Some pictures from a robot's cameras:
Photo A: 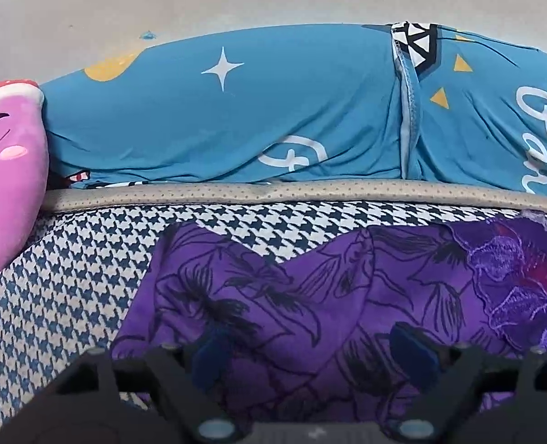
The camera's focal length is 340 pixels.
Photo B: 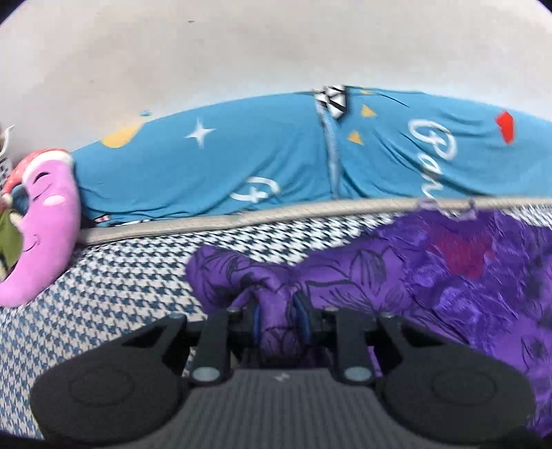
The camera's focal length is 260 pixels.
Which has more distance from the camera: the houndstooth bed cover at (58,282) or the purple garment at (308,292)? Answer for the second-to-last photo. the houndstooth bed cover
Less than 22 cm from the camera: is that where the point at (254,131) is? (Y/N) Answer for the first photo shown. N
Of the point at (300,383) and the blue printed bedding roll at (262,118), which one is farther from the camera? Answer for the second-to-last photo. the blue printed bedding roll at (262,118)
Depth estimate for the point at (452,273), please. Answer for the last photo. about 21.7 cm
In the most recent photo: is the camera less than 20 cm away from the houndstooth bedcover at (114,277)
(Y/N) N
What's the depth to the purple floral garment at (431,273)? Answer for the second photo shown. about 21.5 cm
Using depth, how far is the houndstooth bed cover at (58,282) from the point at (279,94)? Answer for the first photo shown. about 30.5 cm
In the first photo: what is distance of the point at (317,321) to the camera about 20.0 cm
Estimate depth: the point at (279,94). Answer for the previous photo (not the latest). about 33.9 cm
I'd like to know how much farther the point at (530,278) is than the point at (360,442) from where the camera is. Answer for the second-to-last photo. about 13.6 cm
